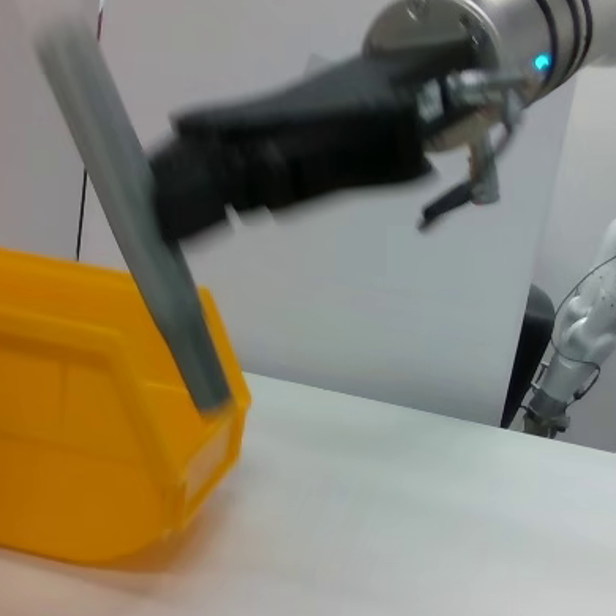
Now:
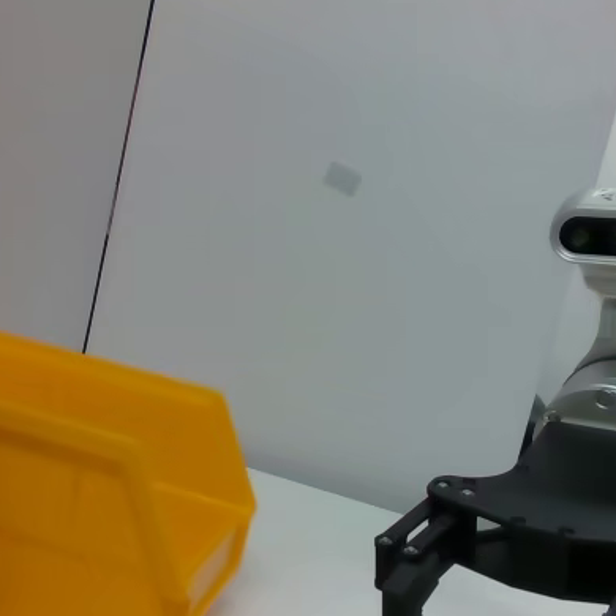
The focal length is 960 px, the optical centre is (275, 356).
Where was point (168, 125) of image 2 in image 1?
[139, 28]
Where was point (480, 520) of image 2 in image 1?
moved
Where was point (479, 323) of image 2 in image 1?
[472, 208]
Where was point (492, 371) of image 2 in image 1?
[487, 257]
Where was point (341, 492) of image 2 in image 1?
[345, 390]
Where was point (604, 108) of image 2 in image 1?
out of view
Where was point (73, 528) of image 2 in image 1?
[65, 424]
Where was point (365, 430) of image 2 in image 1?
[364, 327]
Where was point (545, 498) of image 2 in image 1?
moved
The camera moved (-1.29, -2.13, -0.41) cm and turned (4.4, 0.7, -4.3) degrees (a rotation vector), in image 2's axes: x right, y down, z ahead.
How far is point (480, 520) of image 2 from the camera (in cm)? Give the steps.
Same point in image 1: it moved, so can't triangulate
Depth ≈ 38.0 cm
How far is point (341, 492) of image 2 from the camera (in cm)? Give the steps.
Same point in image 1: (345, 390)
Lens distortion: small
Corrected for the turn = (345, 390) rotated by (-4.4, -0.7, 4.3) degrees = (328, 469)
Disparity in y = 469 − 492 = -23 px
Pixels from centre = 469 − 356 = 113 px
Depth = (focal length × move down − pixels from centre × move ahead) ÷ disparity = (960 × (-2.13) − 113 × (-0.41)) ÷ (-23) = (-2044.8 − (-46.33)) ÷ (-23) = -1998.47 ÷ (-23) = 86.9 cm
